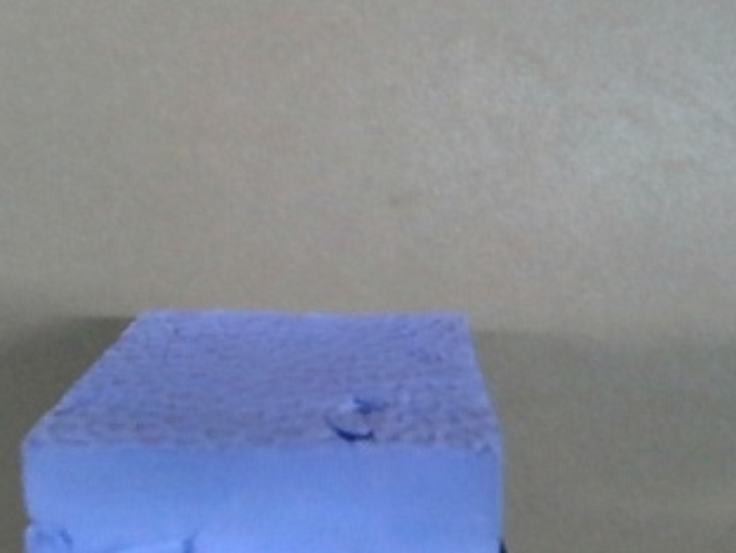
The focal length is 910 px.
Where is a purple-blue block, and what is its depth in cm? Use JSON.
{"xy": [266, 490], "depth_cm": 10.7}
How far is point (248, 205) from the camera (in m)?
0.201
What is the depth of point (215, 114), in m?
0.200
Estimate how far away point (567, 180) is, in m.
0.211
